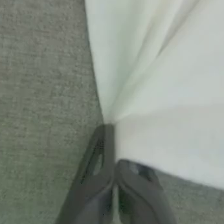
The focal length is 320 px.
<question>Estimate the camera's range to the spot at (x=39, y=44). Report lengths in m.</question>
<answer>around 0.117 m</answer>
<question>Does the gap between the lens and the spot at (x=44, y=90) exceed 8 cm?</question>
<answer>yes</answer>
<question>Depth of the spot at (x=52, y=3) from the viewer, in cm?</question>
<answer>around 11.8 cm</answer>
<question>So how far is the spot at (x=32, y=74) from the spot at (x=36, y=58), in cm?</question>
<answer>around 0.6 cm</answer>
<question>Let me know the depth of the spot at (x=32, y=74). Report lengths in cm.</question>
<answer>around 11.7 cm</answer>
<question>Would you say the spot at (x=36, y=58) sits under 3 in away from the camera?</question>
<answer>no</answer>
